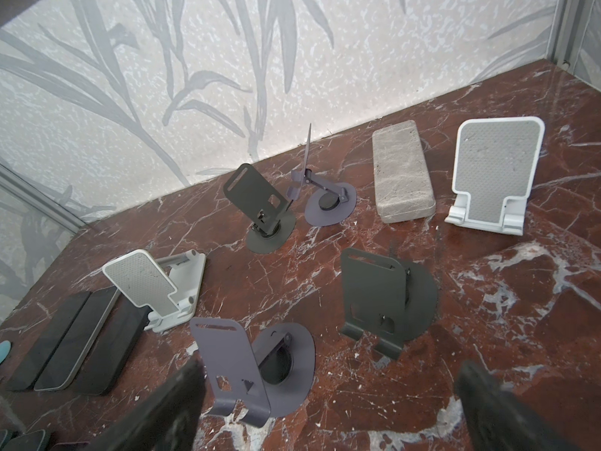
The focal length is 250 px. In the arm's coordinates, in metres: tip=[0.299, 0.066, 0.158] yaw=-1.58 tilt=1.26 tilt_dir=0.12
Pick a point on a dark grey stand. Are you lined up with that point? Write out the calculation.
Dark grey stand: at (390, 287)
Going straight down, the gripper lands at: (400, 435)
Error right in the image ~ 0.018 m (measured in the arm's xy plane; from this camera angle, the point appears left of the landing spot)
Error up in the image ~ 0.080 m
Image right, in the arm's axes = (cos(yaw), sin(yaw)) = (cos(-1.58), sin(-1.58)) = (-0.009, -1.000)
Image up, in the arm's axes = (-sin(yaw), cos(yaw)) = (1.000, -0.009)
Move = error right * image right + error up * image up = 0.018 * (-0.009, -1.000) + 0.080 * (1.000, -0.009) = (0.080, -0.019) m
Target = tip + move = (0.299, 0.066) + (0.080, -0.019) = (0.379, 0.047) m
Length of the move = sqrt(0.080**2 + (-0.019)**2) = 0.082 m
Lined up (within 0.02 m)? 0.082 >= 0.02, so no
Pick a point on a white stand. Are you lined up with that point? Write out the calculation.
White stand: at (169, 293)
Going straight down, the gripper lands at: (400, 435)
Error right in the image ~ -0.263 m
Error up in the image ~ 0.141 m
Image right, in the arm's axes = (cos(yaw), sin(yaw)) = (cos(-1.58), sin(-1.58)) = (-0.009, -1.000)
Image up, in the arm's axes = (-sin(yaw), cos(yaw)) = (1.000, -0.009)
Move = error right * image right + error up * image up = -0.263 * (-0.009, -1.000) + 0.141 * (1.000, -0.009) = (0.143, 0.262) m
Target = tip + move = (0.299, 0.066) + (0.143, 0.262) = (0.442, 0.328) m
Length of the move = sqrt(0.143**2 + 0.262**2) = 0.298 m
Lined up (within 0.02 m)? 0.298 >= 0.02, so no
